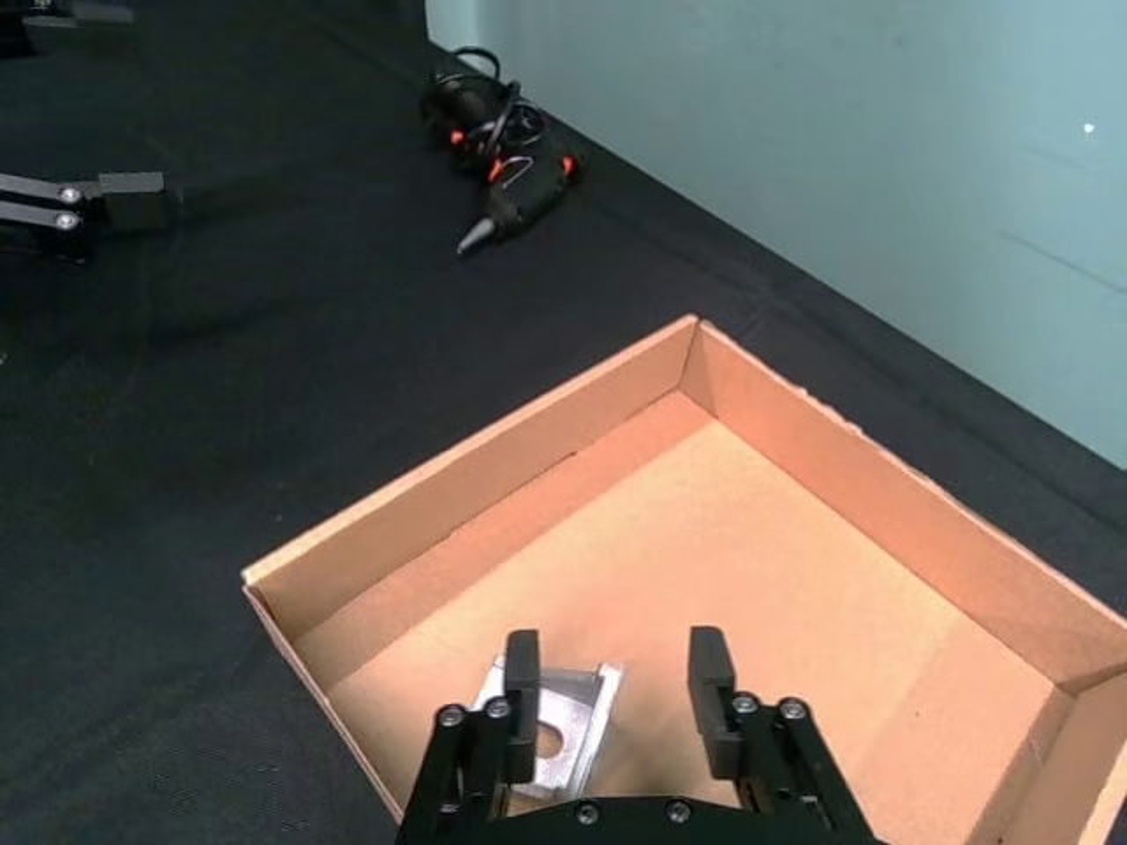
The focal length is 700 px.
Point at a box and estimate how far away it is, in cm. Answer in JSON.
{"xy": [675, 492], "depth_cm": 28.0}
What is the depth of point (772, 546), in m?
0.267
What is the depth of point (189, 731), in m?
0.203
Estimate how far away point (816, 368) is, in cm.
34.3
